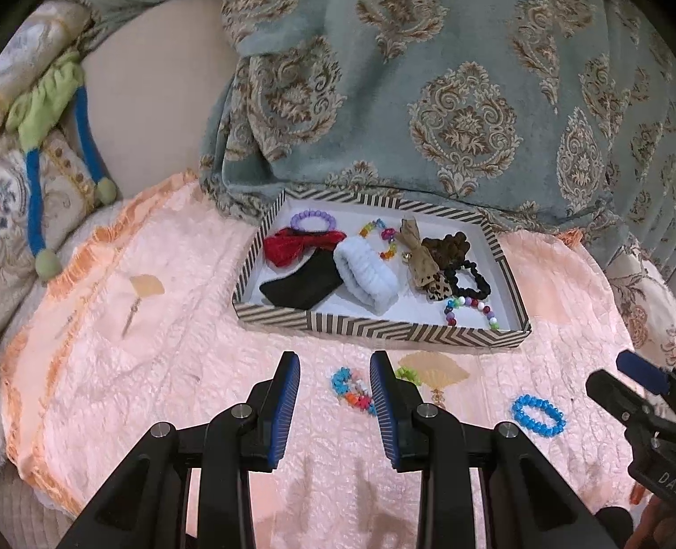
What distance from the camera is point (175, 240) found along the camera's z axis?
36.9 centimetres

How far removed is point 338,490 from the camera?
0.542 feet

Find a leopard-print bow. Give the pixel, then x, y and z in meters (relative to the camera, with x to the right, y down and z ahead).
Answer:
(425,266), at (0.107, -0.010, 0.324)

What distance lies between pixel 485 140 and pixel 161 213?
0.589m

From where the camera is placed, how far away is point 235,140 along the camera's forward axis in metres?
0.400

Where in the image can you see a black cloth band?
(307, 286)

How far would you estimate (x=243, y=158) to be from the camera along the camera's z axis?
1.387ft

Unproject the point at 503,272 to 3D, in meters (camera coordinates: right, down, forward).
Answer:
(0.227, -0.005, 0.328)

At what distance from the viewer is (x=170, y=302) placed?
11.62 inches

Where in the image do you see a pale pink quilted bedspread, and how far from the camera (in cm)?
[157,346], 24.8 cm

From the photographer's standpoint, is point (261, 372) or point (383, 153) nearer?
point (261, 372)

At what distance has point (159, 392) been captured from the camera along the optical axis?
0.202 meters

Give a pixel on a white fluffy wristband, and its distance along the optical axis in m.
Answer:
[365,270], 0.288 m

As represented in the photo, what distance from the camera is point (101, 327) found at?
24.9 centimetres

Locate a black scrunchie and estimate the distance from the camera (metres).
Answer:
(467, 277), 0.345 metres

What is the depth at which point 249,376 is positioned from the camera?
0.762ft

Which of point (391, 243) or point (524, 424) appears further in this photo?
point (391, 243)

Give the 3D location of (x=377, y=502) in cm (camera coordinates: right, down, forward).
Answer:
(3.1, 17.7, 15.7)

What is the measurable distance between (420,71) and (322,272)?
0.387 metres

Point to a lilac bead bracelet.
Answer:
(313, 221)

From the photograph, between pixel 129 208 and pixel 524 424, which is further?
pixel 129 208

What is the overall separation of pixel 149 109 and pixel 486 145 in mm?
697
